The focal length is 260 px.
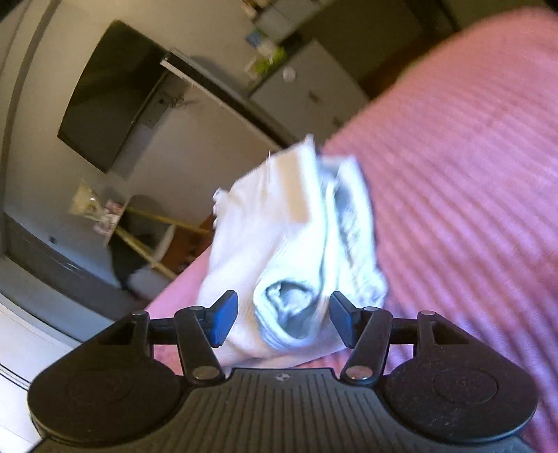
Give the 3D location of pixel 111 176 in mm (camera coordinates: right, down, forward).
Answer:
(-1322, -477, 1659)

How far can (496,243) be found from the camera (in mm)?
129

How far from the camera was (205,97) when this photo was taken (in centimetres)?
141.7

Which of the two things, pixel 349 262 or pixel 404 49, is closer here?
pixel 349 262

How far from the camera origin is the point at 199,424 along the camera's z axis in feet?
0.135

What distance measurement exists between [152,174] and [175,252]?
0.614 metres

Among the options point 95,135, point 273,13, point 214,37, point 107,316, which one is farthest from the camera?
point 107,316

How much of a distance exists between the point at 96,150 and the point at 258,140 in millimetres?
1173

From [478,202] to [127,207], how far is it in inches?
80.38

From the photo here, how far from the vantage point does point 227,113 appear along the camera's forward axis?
1.508m

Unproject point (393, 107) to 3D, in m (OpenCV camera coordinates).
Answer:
(0.131, -0.159, 0.268)

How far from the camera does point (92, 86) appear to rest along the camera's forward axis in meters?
1.122

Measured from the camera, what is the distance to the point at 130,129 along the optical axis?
1.401 m

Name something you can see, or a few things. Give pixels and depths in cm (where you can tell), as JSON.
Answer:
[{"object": "sock", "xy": [296, 244]}, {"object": "dark TV", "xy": [107, 93], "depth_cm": 119.3}]

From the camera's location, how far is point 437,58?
0.784 ft

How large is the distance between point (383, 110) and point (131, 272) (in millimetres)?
2114

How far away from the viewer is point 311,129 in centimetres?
118.2

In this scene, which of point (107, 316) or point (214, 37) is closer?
point (214, 37)
